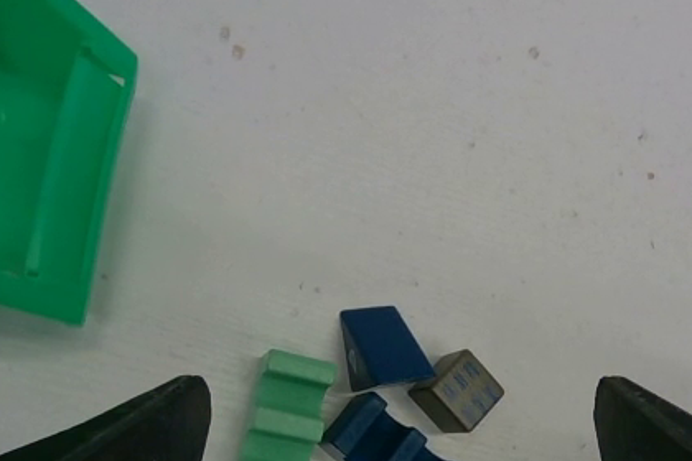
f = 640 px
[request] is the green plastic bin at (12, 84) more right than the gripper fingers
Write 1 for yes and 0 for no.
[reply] 0
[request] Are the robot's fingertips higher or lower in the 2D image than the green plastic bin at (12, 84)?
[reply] Lower.
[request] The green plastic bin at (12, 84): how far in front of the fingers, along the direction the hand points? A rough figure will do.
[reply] 18 centimeters.
